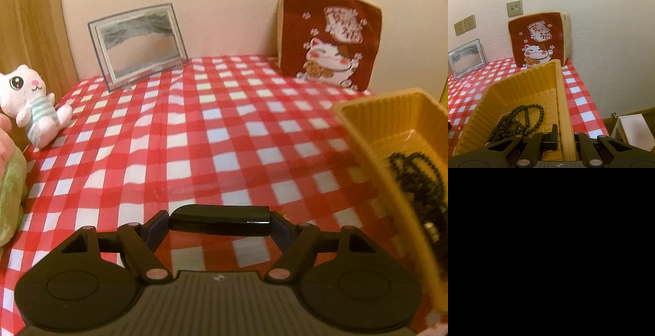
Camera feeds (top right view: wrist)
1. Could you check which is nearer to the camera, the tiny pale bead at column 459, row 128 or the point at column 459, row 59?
the tiny pale bead at column 459, row 128
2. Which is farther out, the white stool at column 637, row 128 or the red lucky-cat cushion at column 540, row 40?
the white stool
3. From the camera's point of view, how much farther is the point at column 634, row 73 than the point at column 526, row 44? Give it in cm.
approximately 33.6 cm
